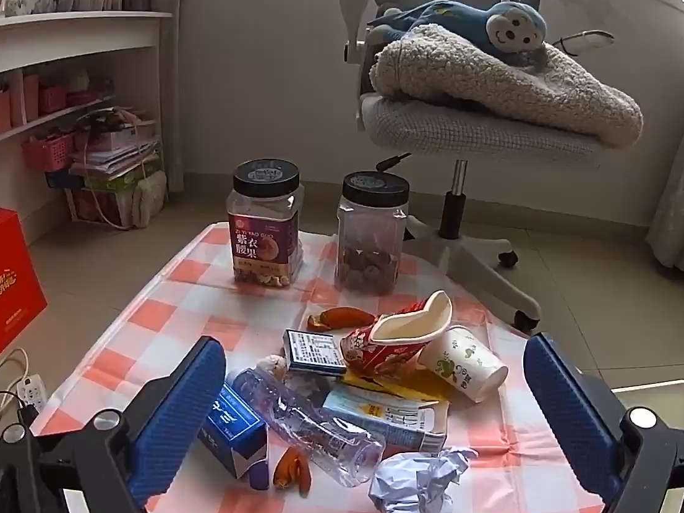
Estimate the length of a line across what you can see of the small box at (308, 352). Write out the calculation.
Real span ≈ 6.0 cm
Opposite edges: (284, 350), (342, 356)
Span in the image = sqrt((342 - 284)^2 + (356 - 350)^2) = 58 px
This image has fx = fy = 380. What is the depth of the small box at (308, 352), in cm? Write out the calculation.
Depth = focal length * real span / span in the image = 380 * 6.0 / 58 = 39.3 cm
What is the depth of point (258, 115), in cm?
131.9
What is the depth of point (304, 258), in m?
0.625
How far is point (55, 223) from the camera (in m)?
1.117
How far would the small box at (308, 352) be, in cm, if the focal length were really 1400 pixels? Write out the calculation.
Depth = focal length * real span / span in the image = 1400 * 6.0 / 58 = 144.8 cm
